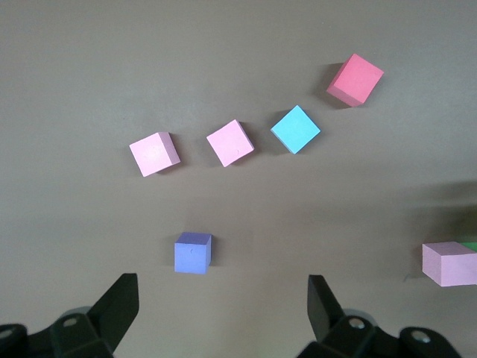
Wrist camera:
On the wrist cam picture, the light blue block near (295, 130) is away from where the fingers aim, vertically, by 122 millimetres up.
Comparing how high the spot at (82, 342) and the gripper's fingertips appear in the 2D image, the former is lower.
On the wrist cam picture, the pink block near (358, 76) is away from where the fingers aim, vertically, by 209 millimetres up.
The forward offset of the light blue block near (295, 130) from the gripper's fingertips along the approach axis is 341 millimetres.
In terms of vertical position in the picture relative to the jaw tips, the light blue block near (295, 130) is further up.
